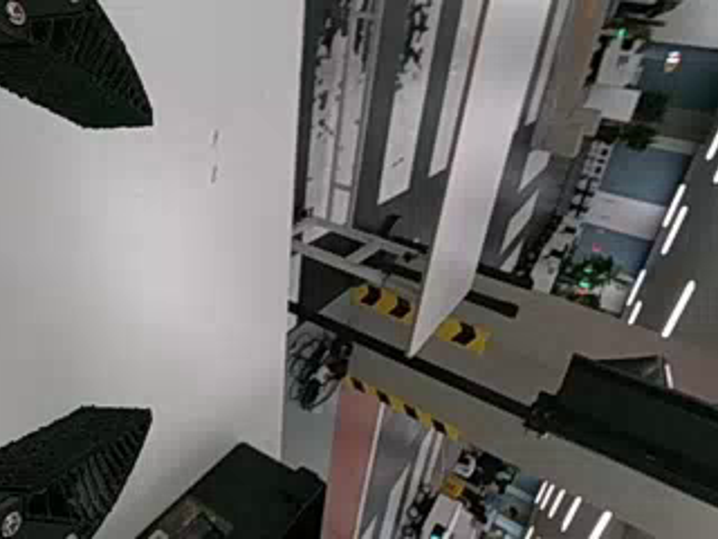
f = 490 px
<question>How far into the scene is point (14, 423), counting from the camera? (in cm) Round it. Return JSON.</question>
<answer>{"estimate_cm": 38}</answer>
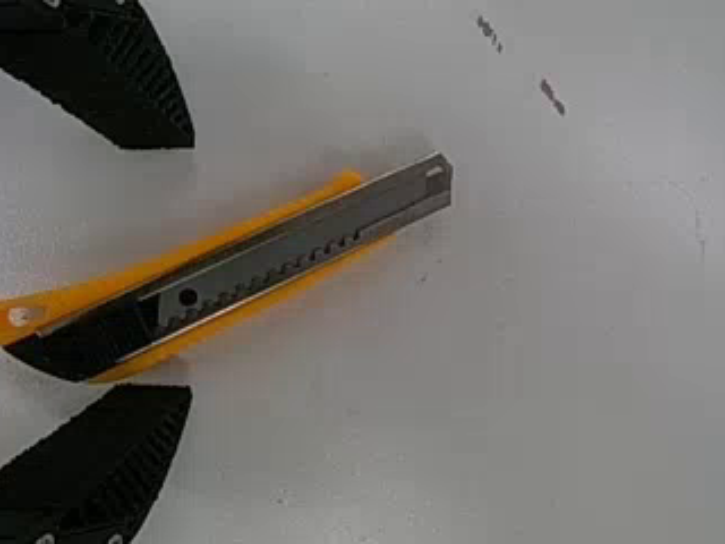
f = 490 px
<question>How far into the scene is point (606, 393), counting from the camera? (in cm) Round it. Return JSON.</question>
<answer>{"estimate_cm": 20}</answer>
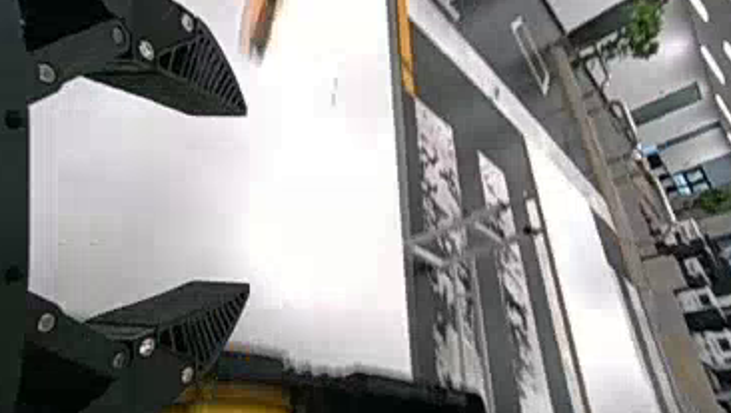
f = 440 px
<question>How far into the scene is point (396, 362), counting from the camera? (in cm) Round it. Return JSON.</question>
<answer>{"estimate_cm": 53}</answer>
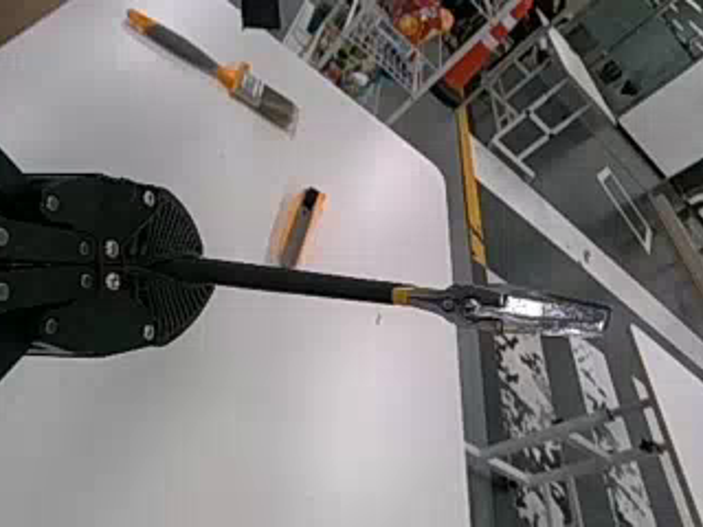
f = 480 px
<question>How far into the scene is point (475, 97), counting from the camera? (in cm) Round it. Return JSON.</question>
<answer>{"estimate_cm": 389}</answer>
